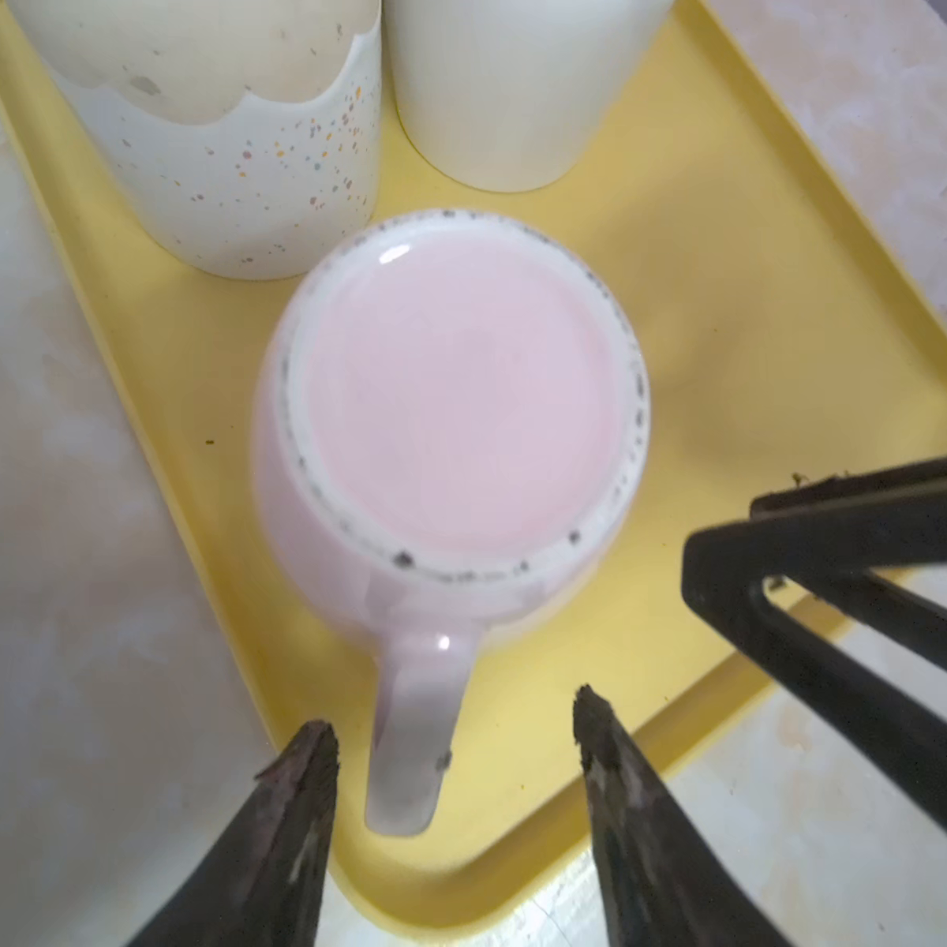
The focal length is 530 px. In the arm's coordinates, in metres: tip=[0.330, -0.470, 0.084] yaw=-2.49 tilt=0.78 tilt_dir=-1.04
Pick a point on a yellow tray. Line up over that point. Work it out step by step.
Yellow tray: at (754, 286)
Spot straight below the gripper: (422, 705)
Offset right in the image ≈ 0.129 m
Offset up in the image ≈ 0.139 m
Image right, in the arm's axes = (cos(yaw), sin(yaw)) = (cos(-2.49), sin(-2.49)) = (-0.795, -0.606)
Image up, in the arm's axes = (-sin(yaw), cos(yaw)) = (0.606, -0.795)
Move = offset right × image right + offset up × image up = 0.129 × (-0.795, -0.606) + 0.139 × (0.606, -0.795) = (-0.018, -0.189) m
New position = tip + move = (0.330, -0.470) + (-0.018, -0.189) = (0.312, -0.659) m
Distance to move = √((-0.018)² + (-0.189)²) = 0.190 m
Lined up to begin with (within 0.02 m)? 0.190 ≥ 0.02, so no
